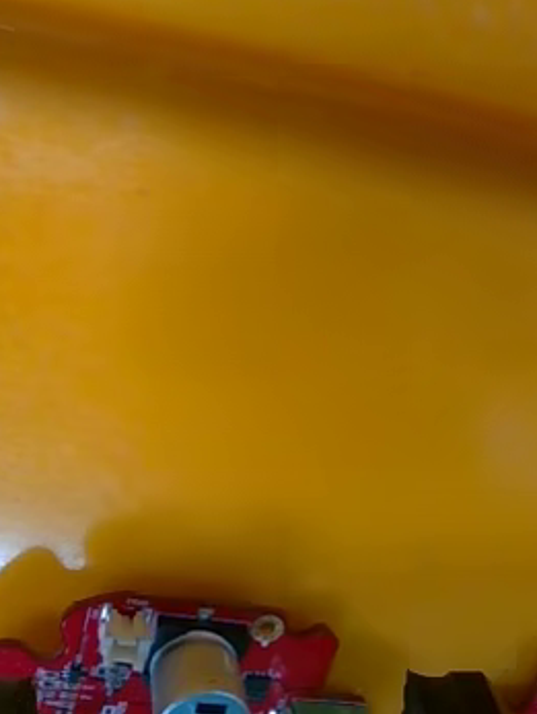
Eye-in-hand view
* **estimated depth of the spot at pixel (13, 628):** 155 millimetres
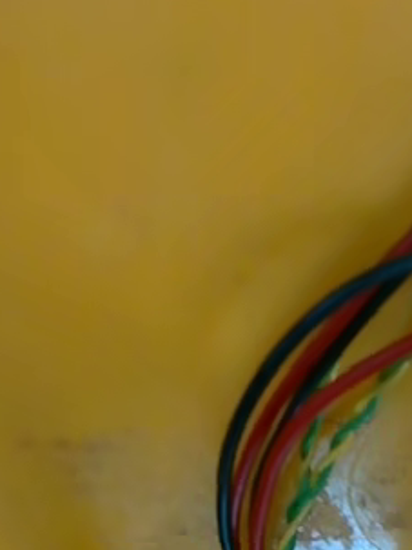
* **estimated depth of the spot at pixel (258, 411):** 88 millimetres
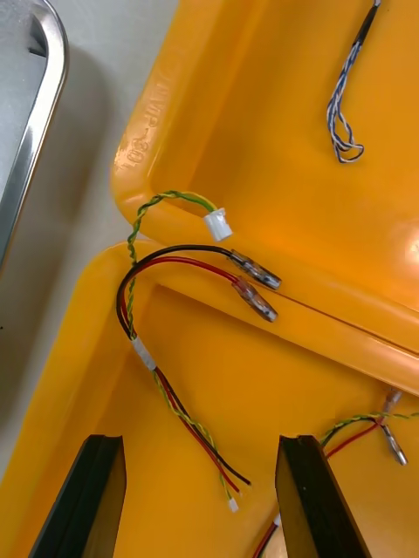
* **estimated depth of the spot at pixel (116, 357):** 198 millimetres
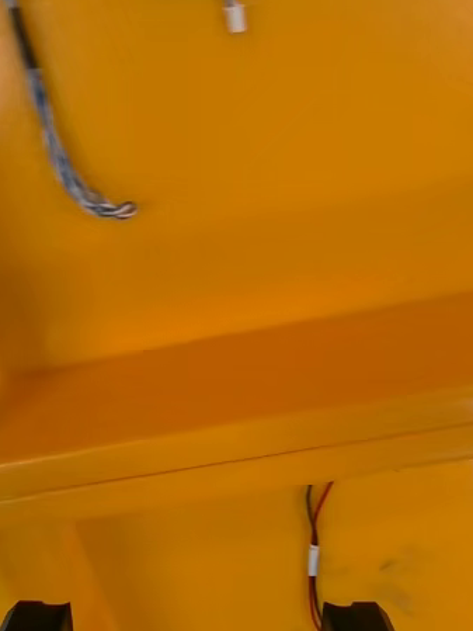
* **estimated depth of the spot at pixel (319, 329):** 240 millimetres
